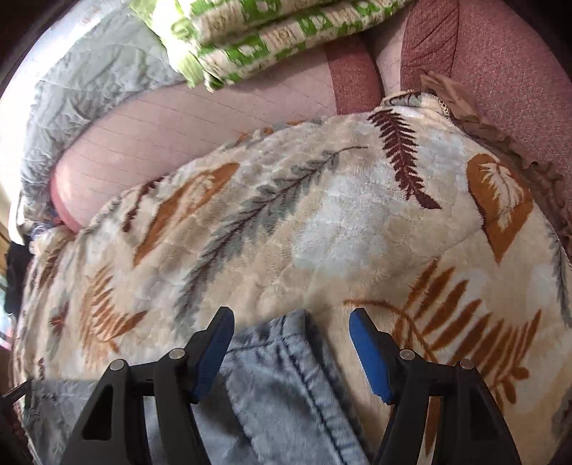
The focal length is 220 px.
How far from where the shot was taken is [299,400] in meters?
0.11

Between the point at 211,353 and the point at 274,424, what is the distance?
2.84 inches

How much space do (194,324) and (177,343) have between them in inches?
0.95

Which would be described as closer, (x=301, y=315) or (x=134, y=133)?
(x=301, y=315)

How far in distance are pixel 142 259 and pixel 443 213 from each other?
31.6 cm

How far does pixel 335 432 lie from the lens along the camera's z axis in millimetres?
94

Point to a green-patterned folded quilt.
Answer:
(257, 39)

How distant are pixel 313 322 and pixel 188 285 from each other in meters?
0.12

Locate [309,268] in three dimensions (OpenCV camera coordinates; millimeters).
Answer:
(15, 12, 161)

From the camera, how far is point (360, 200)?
0.593 ft

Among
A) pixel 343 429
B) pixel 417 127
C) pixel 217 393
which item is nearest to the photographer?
pixel 343 429

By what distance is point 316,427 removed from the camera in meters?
0.10

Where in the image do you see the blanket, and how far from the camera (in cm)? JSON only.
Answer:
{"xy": [304, 222], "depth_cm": 18.6}

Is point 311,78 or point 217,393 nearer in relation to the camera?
point 217,393

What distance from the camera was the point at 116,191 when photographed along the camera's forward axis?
32.4 cm

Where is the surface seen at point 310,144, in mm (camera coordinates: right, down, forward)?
(26, -139, 258)

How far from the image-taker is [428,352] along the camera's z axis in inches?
4.44

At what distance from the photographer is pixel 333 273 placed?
154mm

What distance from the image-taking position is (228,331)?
10.3 cm
